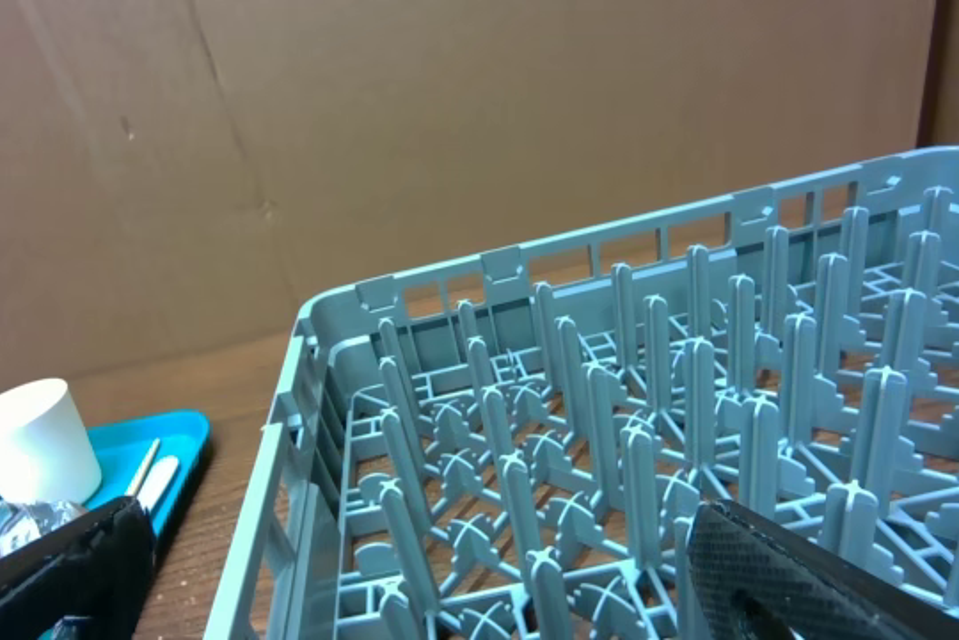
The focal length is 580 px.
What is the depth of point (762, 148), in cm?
57.7
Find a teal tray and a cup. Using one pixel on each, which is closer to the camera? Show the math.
Teal tray: pixel (119, 438), depth ~ 49.7 cm
Cup: pixel (32, 461), depth ~ 40.3 cm
Compare the depths: 40.3 < 49.7
Closer: cup
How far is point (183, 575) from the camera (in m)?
0.349
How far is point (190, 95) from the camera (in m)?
0.538
